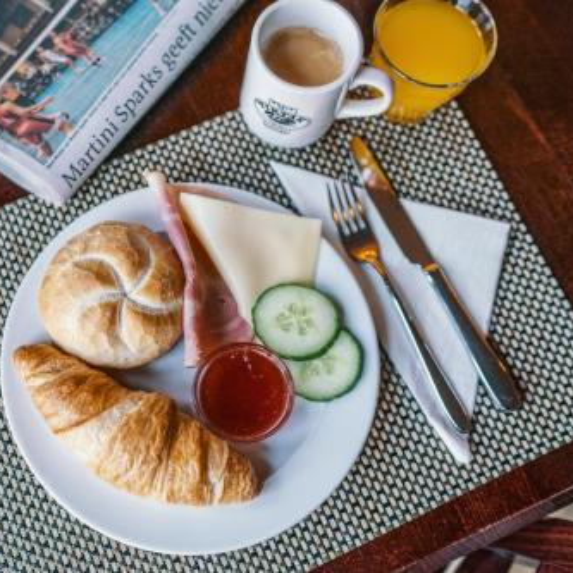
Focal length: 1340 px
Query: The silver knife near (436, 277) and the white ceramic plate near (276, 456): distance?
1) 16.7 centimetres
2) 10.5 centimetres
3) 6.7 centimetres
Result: 1) 16.7 centimetres
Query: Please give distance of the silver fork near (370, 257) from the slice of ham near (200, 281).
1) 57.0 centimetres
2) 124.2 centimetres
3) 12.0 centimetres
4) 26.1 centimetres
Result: 3) 12.0 centimetres
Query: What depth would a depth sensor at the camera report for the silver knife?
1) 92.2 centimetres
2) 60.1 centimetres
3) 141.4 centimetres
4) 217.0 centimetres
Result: 1) 92.2 centimetres
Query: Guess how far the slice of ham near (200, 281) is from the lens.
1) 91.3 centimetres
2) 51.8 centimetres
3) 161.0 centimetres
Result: 1) 91.3 centimetres
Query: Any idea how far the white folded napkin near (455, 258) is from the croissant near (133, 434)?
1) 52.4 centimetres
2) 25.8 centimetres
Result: 2) 25.8 centimetres
